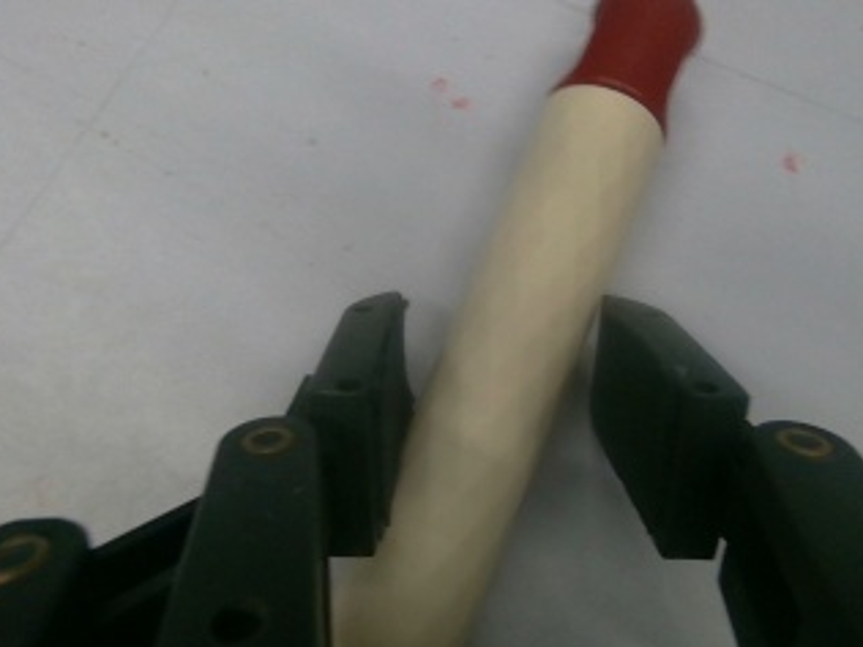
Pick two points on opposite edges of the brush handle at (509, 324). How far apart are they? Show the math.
True size ≈ 1.9 cm
Edge pixels: (462, 305), (576, 352)
Apparent size = √((576 - 462)² + (352 - 305)²) = 123 px
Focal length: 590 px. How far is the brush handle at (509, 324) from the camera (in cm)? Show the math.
Distance from the camera = focal length × true size / apparent size = 590 × 1.9 / 123 = 9.1 cm
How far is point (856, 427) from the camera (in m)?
0.109
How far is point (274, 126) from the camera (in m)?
0.121
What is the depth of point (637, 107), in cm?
10.7
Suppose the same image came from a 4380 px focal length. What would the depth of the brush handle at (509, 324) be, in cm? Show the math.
Distance from the camera = focal length × true size / apparent size = 4380 × 1.9 / 123 = 67.7 cm
